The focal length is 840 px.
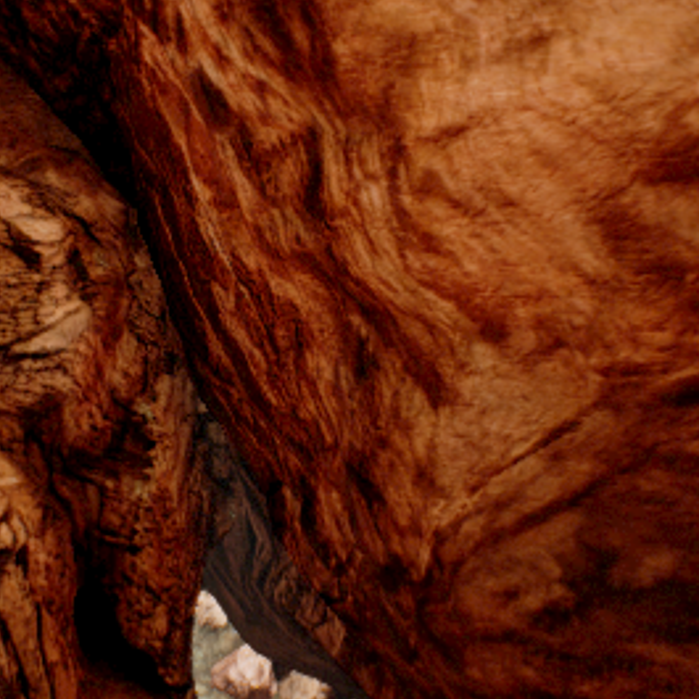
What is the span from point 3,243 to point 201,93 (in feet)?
13.7

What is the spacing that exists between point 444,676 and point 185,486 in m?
5.68

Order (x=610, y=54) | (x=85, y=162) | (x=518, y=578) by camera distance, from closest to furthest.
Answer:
(x=610, y=54) < (x=518, y=578) < (x=85, y=162)

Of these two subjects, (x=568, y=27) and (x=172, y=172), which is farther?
(x=172, y=172)

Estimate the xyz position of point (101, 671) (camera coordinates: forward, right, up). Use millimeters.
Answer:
(13766, -4066, -5178)

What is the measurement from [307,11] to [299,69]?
0.75 metres

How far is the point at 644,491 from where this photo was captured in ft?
32.5

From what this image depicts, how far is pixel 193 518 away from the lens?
52.6 ft

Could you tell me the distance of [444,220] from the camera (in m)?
8.89

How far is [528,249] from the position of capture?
8800 mm

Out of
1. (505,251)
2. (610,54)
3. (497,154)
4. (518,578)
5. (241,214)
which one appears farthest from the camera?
(241,214)

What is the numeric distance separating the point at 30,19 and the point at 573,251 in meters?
11.5

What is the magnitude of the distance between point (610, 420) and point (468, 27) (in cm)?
458

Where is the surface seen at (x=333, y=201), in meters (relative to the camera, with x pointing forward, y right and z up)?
(9.78, -0.21, 1.75)

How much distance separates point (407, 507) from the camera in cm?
1095

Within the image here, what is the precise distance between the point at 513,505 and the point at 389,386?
6.56ft

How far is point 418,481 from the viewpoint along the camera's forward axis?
10740 millimetres

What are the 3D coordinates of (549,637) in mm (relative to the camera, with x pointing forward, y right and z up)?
(10804, 2394, -3465)

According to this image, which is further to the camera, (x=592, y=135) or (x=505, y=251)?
(x=505, y=251)

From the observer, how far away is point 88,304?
13084 mm

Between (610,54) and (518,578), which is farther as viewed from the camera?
(518,578)

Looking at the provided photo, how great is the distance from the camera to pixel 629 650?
1058 centimetres

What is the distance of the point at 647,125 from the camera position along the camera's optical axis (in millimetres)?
7850
